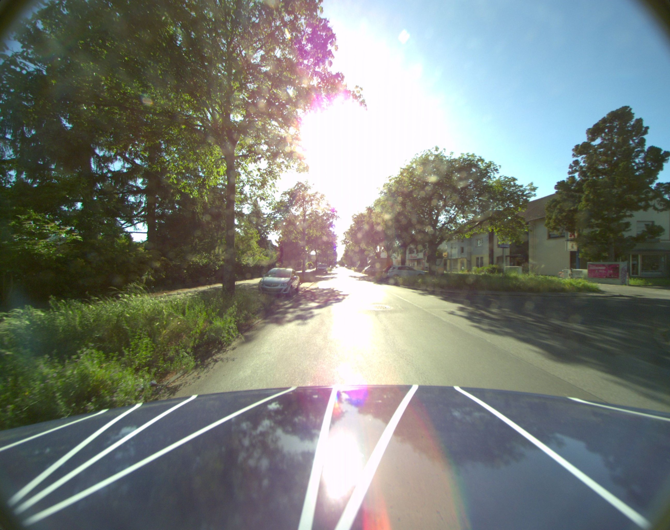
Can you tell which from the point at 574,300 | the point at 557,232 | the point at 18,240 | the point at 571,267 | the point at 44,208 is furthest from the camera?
the point at 571,267

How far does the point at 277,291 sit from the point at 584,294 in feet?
54.3

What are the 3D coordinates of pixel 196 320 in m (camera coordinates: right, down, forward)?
(-2.90, 1.10, 4.87)

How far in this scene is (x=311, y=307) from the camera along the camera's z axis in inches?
383

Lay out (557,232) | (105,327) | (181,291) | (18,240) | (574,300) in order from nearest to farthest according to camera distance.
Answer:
(105,327) < (18,240) < (574,300) < (181,291) < (557,232)

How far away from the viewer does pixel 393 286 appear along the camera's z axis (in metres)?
18.7

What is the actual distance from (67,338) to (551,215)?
29.2 meters

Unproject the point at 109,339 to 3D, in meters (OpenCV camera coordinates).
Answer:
(-3.64, 1.15, 3.78)

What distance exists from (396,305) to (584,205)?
61.9 ft

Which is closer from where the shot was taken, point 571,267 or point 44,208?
point 44,208

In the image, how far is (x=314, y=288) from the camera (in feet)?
58.6

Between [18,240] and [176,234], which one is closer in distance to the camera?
[18,240]

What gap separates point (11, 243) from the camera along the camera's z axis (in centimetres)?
617

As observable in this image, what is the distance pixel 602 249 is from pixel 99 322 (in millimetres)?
29027

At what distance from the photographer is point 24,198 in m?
7.98

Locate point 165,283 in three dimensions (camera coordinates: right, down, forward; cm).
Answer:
(-1066, 97, 1470)

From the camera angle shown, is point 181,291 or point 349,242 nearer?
point 181,291

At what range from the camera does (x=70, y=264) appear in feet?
26.0

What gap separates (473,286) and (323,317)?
11.0m

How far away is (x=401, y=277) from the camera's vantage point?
1994cm

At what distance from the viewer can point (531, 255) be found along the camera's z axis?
2684 centimetres

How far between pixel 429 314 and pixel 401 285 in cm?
1073

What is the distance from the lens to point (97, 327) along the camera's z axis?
342 centimetres
